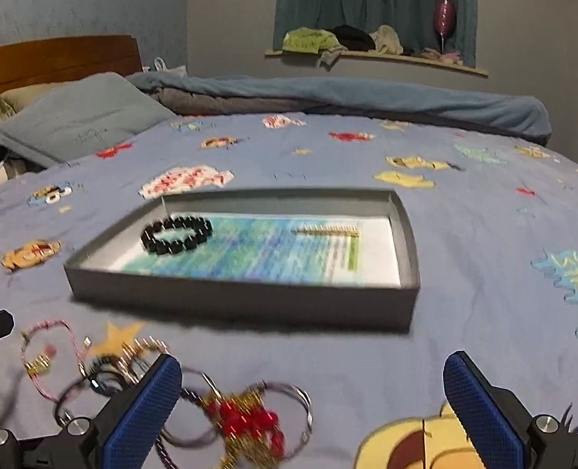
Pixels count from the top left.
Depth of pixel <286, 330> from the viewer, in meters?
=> 0.21 meters
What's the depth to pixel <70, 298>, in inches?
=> 10 inches
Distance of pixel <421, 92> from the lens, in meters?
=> 1.12 meters
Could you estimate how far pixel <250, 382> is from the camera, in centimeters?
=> 18 centimeters
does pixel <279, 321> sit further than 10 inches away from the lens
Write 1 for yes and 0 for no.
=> 0
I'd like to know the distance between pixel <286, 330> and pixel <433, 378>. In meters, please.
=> 0.10 meters
